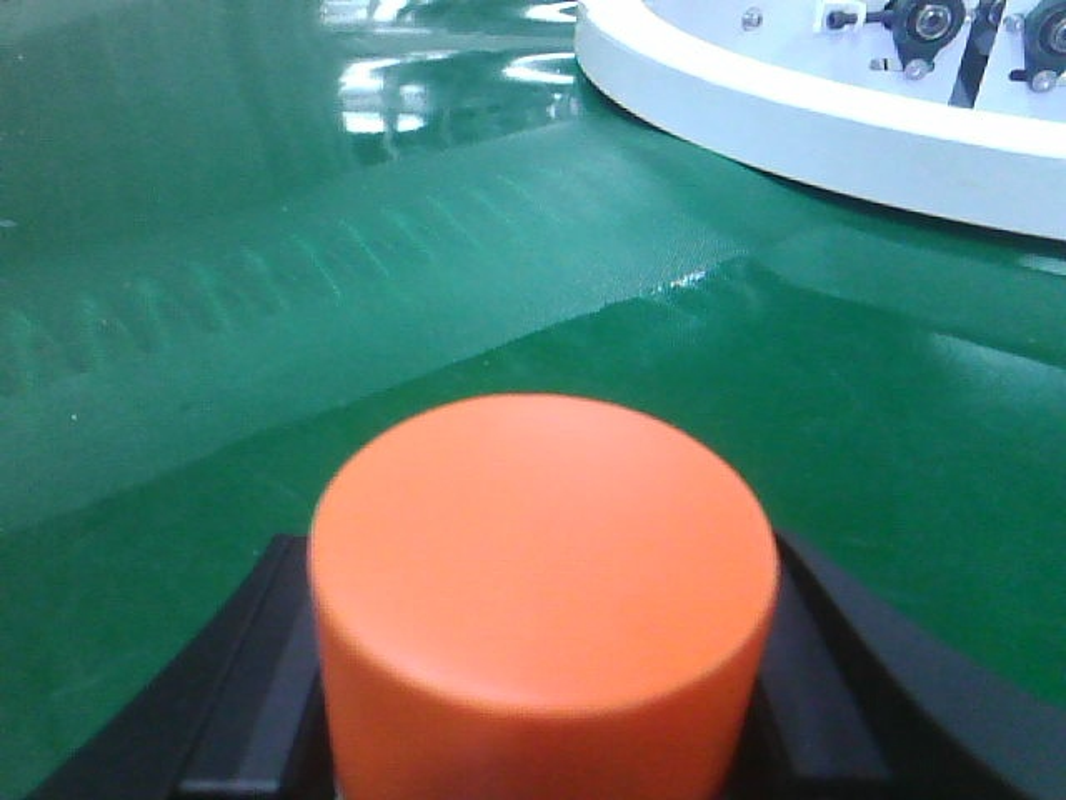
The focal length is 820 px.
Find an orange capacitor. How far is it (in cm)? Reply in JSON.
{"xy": [545, 570], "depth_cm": 7.3}
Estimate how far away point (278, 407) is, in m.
0.270
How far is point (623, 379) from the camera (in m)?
0.269
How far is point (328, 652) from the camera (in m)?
0.077
